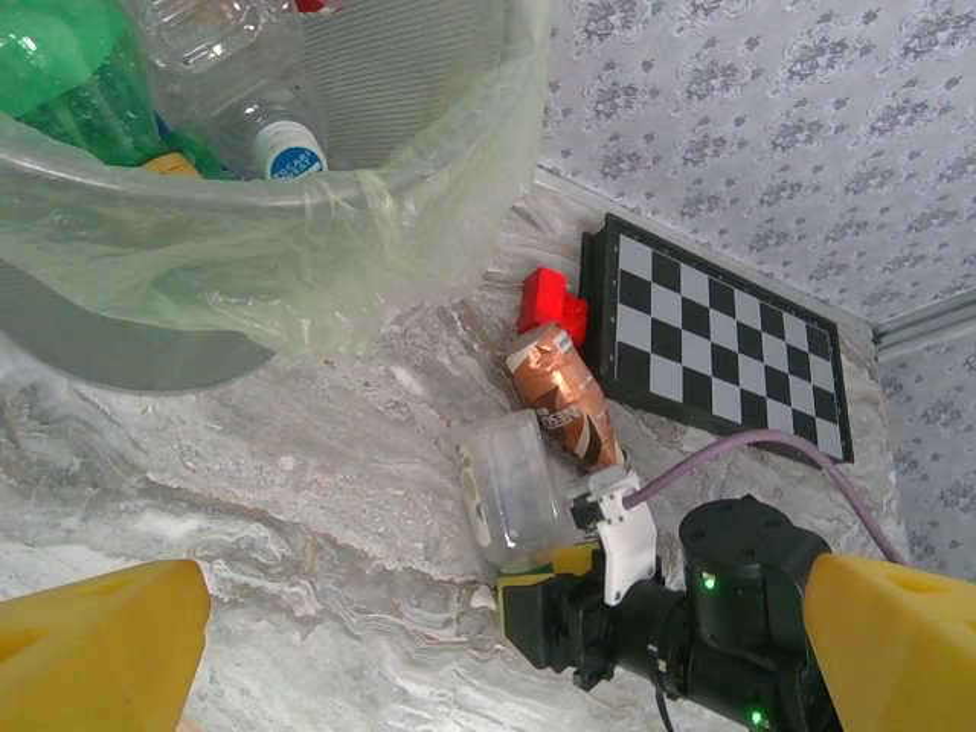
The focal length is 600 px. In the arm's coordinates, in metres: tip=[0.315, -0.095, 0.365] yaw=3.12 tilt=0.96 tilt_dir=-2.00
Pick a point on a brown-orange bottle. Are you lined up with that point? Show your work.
Brown-orange bottle: at (568, 404)
Spot straight below the gripper: (234, 615)
Error right in the image ≈ 0.220 m
Error up in the image ≈ 0.159 m
Image right, in the arm's axes = (cos(yaw), sin(yaw)) = (cos(3.12), sin(3.12)) = (-1.000, 0.022)
Image up, in the arm's axes = (-sin(yaw), cos(yaw)) = (-0.022, -1.000)
Move = error right × image right + error up × image up = 0.220 × (-1.000, 0.022) + 0.159 × (-0.022, -1.000) = (-0.223, -0.154) m
New position = tip + move = (0.315, -0.095) + (-0.223, -0.154) = (0.092, -0.249) m
Length of the move = √((-0.223)² + (-0.154)²) = 0.271 m
Lined up (within 0.02 m)? 0.271 ≥ 0.02, so no
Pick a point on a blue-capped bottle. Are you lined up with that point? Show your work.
Blue-capped bottle: at (282, 145)
Spot straight below the gripper: (234, 615)
Error right in the image ≈ -0.034 m (measured parallel to the ground, though from here the point appears right of the landing spot)
Error up in the image ≈ 0.194 m
Image right, in the arm's axes = (cos(yaw), sin(yaw)) = (cos(3.12), sin(3.12)) = (-1.000, 0.022)
Image up, in the arm's axes = (-sin(yaw), cos(yaw)) = (-0.022, -1.000)
Move = error right × image right + error up × image up = -0.034 × (-1.000, 0.022) + 0.194 × (-0.022, -1.000) = (0.030, -0.195) m
New position = tip + move = (0.315, -0.095) + (0.030, -0.195) = (0.345, -0.290) m
Length of the move = √(0.030² + (-0.195)²) = 0.197 m
Lined up (within 0.02 m)? 0.197 ≥ 0.02, so no
